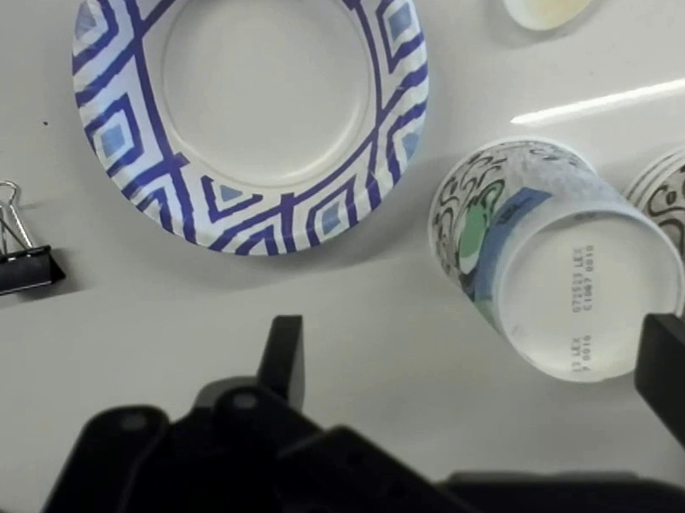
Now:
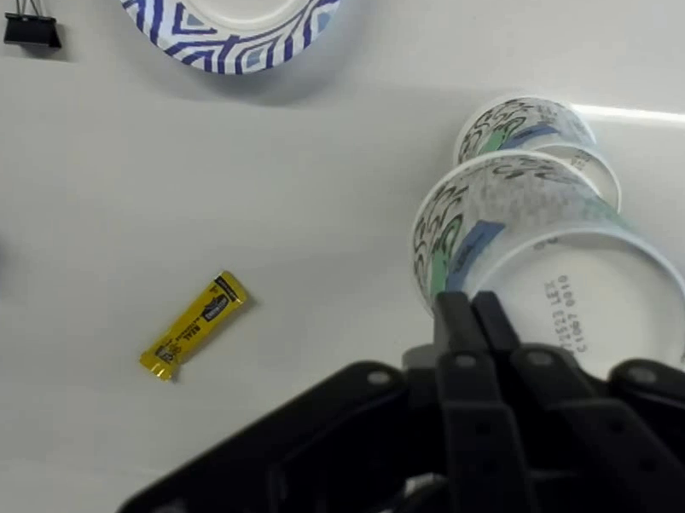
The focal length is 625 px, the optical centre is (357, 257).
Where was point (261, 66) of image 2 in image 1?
[343, 226]
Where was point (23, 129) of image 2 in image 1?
[45, 391]
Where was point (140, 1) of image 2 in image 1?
[158, 195]
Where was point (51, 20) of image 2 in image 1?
[44, 248]
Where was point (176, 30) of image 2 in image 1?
[214, 215]
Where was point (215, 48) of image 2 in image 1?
[273, 222]
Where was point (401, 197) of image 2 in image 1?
hidden
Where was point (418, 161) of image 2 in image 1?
hidden
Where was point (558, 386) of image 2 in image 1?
on the gripper
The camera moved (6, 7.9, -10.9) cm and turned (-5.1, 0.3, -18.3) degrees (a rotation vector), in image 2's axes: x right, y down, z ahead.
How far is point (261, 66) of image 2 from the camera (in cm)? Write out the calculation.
Match in image 1: (343, 226)
Lens distortion: small
Without the rotation = (343, 226) rotated by (5.1, -0.3, 18.3) degrees = (359, 167)
Disparity in y = 167 - 66 = 101 px
Pixels from centre = 167 - 257 = -90 px
Depth = (focal length * move down - pixels from centre * move ahead) / disparity = (625 * 7.9 - (-90) * (-10.9)) / 101 = (4937.5 - 981) / 101 = 3956.5 / 101 = 39.2 cm
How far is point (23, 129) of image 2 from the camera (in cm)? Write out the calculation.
Match in image 1: (45, 391)
Lens distortion: small
Without the rotation = (45, 391) rotated by (5.1, -0.3, 18.3) degrees = (26, 231)
Disparity in y = 231 - 129 = 102 px
Pixels from centre = 231 - 257 = -26 px
Depth = (focal length * move down - pixels from centre * move ahead) / disparity = (625 * 7.9 - (-26) * (-10.9)) / 102 = (4937.5 - 283.4) / 102 = 4654.1 / 102 = 45.6 cm
